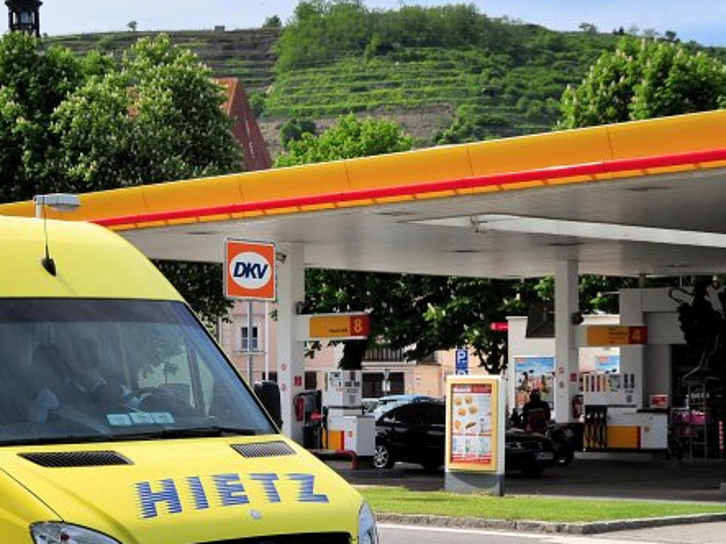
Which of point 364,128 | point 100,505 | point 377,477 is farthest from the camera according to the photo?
point 364,128

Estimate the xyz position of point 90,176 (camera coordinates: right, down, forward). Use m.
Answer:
(-8.03, -2.85, 49.11)

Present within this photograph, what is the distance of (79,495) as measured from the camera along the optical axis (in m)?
6.76

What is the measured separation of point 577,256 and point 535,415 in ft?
16.9

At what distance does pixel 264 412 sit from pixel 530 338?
40622 mm

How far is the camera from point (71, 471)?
6.96 m

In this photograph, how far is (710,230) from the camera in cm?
3482

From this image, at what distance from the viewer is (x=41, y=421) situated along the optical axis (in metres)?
7.43

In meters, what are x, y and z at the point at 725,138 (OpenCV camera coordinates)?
(4.90, -1.80, 23.47)

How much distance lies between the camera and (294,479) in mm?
7404

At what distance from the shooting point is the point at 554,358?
4327 centimetres

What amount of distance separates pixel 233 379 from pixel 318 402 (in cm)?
2839

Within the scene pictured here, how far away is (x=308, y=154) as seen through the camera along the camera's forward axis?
66.5 metres

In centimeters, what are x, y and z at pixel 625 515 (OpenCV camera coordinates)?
(316, 295, 2050)

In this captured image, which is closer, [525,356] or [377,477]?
[377,477]

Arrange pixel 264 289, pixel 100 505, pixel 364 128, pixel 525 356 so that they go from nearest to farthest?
1. pixel 100 505
2. pixel 264 289
3. pixel 525 356
4. pixel 364 128

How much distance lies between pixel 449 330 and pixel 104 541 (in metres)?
50.6

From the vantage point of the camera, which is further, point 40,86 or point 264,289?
point 40,86

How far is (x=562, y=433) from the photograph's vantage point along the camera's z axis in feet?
117

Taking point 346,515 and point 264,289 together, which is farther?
point 264,289

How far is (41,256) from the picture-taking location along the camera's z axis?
826 cm

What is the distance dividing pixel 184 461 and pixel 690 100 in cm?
4285

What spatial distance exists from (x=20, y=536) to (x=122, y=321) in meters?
1.67
